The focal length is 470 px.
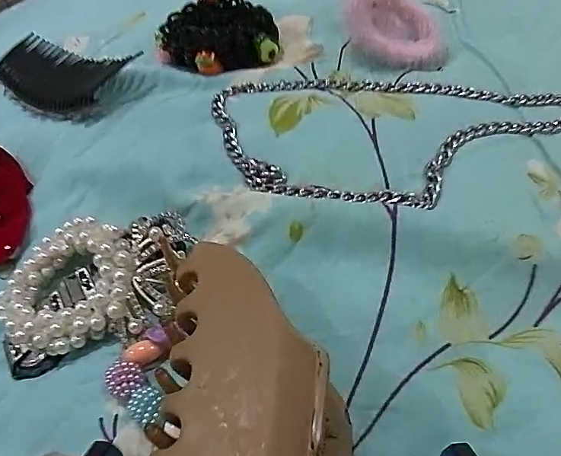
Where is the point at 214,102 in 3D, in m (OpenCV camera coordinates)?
(-0.032, -0.063, 0.226)

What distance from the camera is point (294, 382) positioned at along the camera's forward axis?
4.17 inches

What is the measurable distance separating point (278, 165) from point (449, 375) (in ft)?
0.35

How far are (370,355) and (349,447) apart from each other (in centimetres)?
2.9

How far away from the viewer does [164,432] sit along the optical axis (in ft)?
0.35

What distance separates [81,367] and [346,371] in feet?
0.31

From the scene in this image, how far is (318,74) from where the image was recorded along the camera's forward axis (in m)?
0.23

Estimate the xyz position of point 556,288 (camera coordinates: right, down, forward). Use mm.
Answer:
(90, 16, 133)

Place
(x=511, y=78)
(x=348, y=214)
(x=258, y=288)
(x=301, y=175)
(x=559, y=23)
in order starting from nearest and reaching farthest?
(x=258, y=288) → (x=348, y=214) → (x=301, y=175) → (x=511, y=78) → (x=559, y=23)

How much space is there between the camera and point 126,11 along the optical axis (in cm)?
30.3

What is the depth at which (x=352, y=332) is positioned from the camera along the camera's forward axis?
0.458 feet

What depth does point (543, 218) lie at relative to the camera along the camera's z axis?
152 millimetres

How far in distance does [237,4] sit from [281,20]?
2.9cm

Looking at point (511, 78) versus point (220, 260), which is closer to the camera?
point (220, 260)

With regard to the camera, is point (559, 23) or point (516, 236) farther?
point (559, 23)

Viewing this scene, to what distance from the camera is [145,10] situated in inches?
11.69

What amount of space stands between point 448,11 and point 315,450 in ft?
0.84

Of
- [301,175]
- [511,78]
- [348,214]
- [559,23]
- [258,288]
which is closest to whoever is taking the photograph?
[258,288]

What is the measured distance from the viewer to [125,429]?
13.1cm

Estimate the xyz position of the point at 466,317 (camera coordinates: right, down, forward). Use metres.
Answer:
(0.058, 0.026, 0.135)

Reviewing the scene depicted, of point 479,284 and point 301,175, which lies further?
point 301,175

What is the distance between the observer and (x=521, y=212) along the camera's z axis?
0.16 metres

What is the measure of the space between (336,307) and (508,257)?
0.197ft
